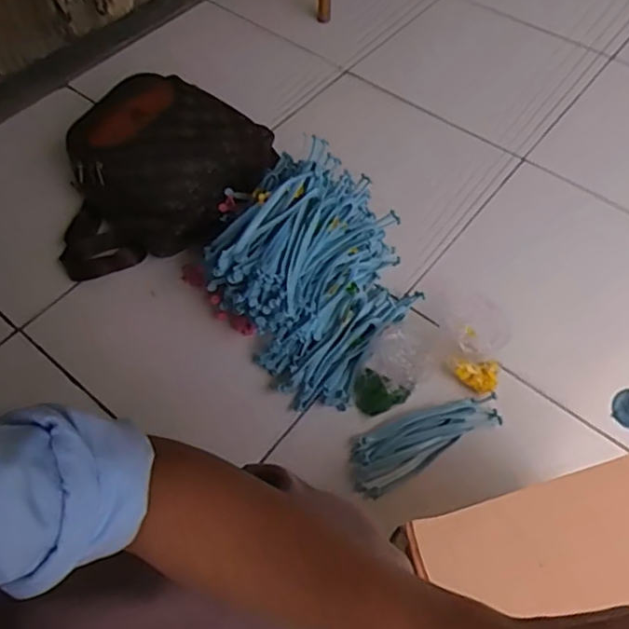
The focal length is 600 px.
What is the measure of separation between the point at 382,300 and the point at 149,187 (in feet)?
1.18

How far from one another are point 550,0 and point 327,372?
3.363 ft

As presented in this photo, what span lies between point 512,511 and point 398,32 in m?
1.03

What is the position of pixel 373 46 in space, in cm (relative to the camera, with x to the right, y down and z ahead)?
(11.8, -54.0, 118.2)

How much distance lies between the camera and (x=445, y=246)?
95.1cm

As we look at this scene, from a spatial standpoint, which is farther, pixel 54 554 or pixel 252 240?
pixel 252 240

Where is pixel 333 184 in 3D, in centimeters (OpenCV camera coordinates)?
(2.4, -17.0, 77.6)

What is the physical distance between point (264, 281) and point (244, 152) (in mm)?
227

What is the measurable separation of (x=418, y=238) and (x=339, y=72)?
386 mm

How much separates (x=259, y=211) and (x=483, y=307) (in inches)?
12.72

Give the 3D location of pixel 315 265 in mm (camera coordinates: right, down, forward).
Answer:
(1, -66, 790)

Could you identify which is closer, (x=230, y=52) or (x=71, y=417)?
(x=71, y=417)

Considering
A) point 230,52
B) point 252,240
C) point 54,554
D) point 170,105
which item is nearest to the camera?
point 54,554

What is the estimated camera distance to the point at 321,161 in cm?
77.2

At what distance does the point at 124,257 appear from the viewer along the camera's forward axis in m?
0.87

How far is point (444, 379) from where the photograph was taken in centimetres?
81.4

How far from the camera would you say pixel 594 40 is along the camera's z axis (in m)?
1.22

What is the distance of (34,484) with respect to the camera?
0.27 m

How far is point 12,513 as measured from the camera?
25.7 cm

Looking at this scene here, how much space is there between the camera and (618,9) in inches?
49.69

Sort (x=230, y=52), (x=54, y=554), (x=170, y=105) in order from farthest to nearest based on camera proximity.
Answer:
(x=230, y=52) → (x=170, y=105) → (x=54, y=554)

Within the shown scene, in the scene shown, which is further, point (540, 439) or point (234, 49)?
point (234, 49)

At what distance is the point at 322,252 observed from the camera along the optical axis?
0.79m
